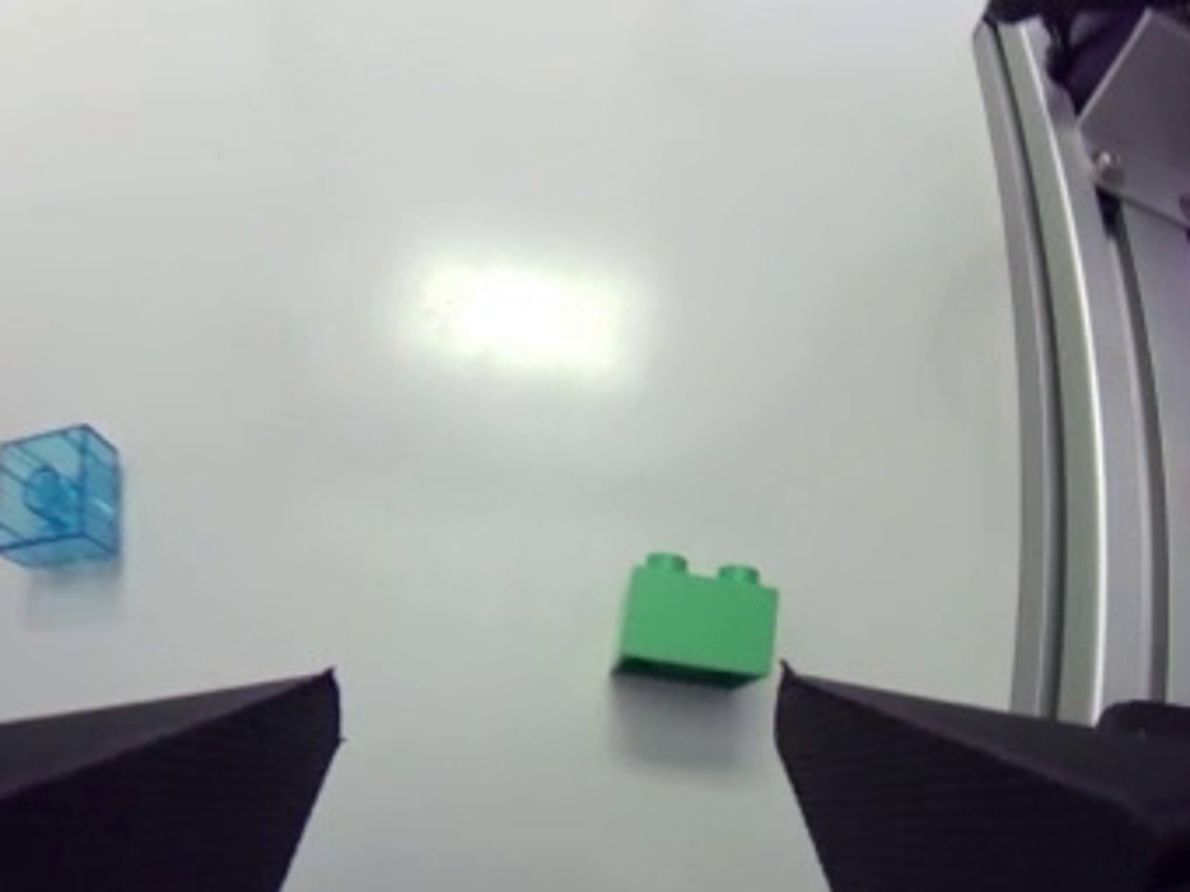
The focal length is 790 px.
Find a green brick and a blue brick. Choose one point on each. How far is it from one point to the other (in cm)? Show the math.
Green brick: pixel (701, 617), depth ~ 15.9 cm
Blue brick: pixel (54, 463), depth ~ 18.2 cm
Gap across the image ~ 16.7 cm
Depth gap = 18.2 - 15.9 = 2.3 cm
Distance = sqrt(gap across the image**2 + depth gap**2) = sqrt(16.7**2 + 2.3**2) = 16.9 cm
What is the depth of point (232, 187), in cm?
23.6
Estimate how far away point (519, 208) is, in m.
0.231
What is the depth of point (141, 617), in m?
0.189
